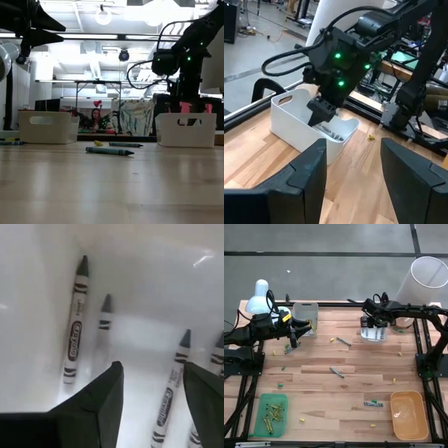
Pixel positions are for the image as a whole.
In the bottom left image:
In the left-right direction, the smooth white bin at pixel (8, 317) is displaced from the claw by 3 inches left.
